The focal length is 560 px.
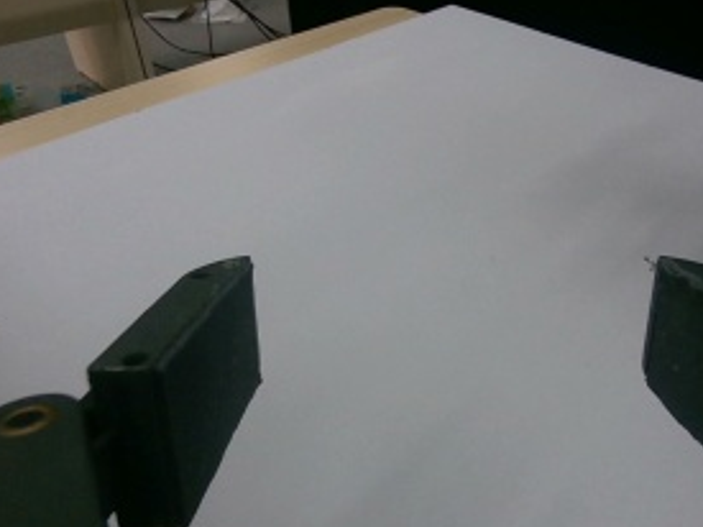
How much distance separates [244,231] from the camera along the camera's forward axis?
1.101ft

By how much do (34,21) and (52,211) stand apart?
1.29m

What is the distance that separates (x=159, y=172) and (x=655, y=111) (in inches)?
16.01

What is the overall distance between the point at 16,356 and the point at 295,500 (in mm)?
149

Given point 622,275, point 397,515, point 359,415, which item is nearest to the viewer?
point 397,515

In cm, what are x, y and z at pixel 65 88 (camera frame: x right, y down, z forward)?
(-90.0, -55.6, 183.3)

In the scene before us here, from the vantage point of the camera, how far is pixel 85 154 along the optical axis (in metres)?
0.40

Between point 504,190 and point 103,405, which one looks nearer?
point 103,405

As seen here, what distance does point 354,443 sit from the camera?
230mm

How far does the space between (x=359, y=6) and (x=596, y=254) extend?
1.21 m

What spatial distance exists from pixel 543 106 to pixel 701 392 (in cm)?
42.8

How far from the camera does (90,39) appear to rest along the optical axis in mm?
1773

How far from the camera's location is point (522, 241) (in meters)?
0.33

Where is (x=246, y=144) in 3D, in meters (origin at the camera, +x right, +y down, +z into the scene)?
(-0.075, -0.086, 0.410)

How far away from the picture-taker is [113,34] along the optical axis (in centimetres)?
161.1

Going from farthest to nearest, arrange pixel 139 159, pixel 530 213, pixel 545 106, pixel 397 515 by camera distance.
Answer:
pixel 545 106
pixel 139 159
pixel 530 213
pixel 397 515

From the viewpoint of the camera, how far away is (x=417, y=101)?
0.47 metres

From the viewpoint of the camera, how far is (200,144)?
41.2 cm

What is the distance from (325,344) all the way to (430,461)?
0.08 meters

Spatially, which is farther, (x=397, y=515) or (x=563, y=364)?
(x=563, y=364)

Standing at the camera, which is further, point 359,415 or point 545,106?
point 545,106

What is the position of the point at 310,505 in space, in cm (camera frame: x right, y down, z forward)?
(-1.5, 9.1, 21.2)

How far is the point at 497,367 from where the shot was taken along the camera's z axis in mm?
258
